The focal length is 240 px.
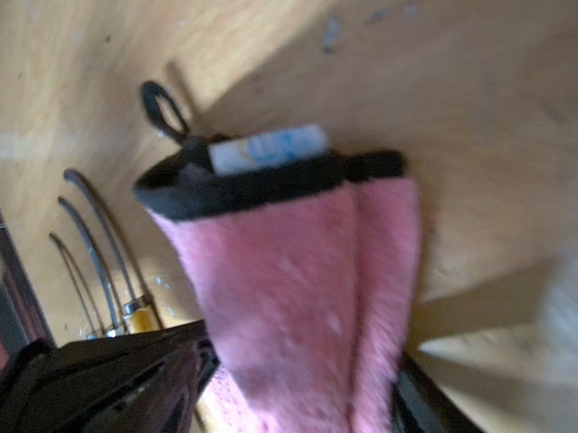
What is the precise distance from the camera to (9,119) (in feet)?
1.051

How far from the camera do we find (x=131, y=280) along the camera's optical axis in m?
0.222

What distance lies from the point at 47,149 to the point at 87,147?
0.380ft

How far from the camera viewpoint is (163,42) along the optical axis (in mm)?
121

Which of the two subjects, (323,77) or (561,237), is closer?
(561,237)

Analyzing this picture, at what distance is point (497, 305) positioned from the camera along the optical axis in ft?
0.241

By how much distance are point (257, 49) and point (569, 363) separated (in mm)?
134

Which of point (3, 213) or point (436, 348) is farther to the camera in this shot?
point (3, 213)

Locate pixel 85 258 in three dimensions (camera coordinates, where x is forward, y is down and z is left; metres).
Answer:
(0.285, 0.047, 0.245)

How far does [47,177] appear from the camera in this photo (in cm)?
29.1

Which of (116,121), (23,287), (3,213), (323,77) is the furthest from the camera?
(23,287)

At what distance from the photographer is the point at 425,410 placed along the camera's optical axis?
65mm

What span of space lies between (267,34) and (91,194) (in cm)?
22.2

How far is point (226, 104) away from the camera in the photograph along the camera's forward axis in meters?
0.109

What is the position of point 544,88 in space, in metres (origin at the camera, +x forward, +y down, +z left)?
(0.058, -0.028, -0.059)

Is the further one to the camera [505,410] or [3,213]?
[3,213]

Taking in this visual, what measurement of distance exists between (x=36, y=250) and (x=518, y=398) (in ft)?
2.136

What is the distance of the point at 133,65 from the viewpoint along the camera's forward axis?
139mm

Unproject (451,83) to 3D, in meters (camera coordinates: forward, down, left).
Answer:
(0.066, -0.034, -0.044)

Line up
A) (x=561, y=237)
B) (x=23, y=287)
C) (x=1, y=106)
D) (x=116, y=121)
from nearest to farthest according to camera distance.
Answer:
1. (x=561, y=237)
2. (x=116, y=121)
3. (x=1, y=106)
4. (x=23, y=287)

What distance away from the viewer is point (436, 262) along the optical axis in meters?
0.080

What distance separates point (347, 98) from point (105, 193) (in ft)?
0.724

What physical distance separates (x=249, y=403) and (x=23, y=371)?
0.082 meters
